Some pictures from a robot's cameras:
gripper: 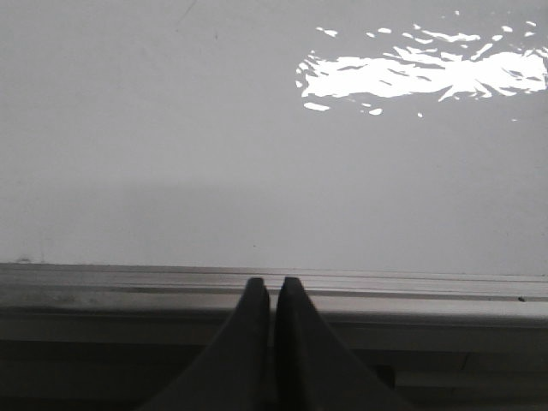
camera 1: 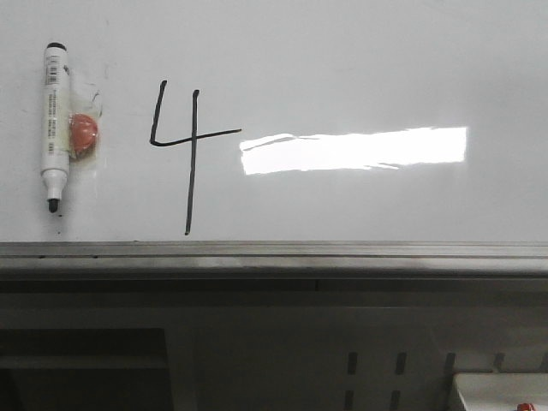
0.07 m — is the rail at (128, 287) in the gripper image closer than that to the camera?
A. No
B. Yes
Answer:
A
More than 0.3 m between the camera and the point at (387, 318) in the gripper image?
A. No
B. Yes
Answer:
A
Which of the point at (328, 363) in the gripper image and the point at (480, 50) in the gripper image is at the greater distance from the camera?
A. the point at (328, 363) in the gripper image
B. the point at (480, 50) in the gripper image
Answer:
B
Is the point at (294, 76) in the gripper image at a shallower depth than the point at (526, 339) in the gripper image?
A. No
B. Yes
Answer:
A
